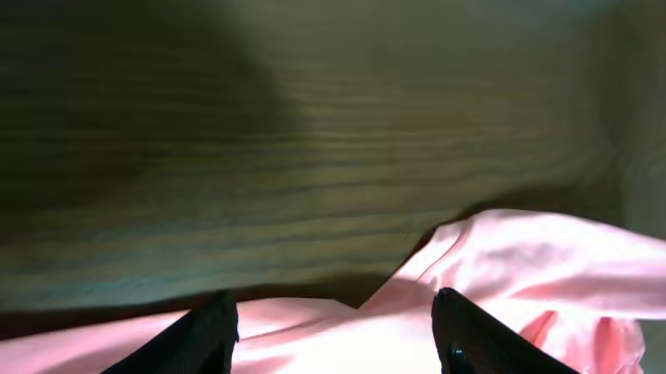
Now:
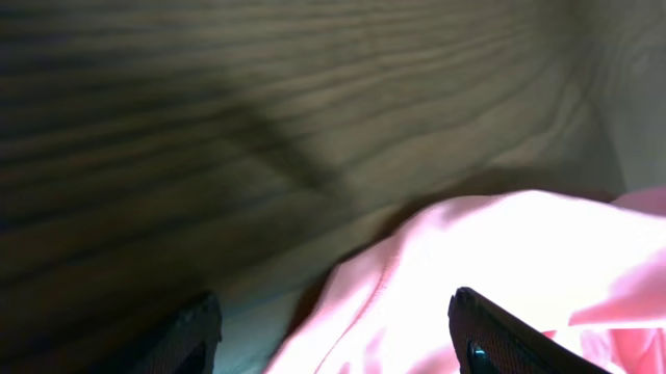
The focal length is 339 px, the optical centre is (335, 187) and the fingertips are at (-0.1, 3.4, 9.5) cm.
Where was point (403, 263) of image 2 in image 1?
[471, 236]
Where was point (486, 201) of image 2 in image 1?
[527, 213]
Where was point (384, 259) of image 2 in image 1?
[462, 229]
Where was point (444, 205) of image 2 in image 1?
[498, 210]
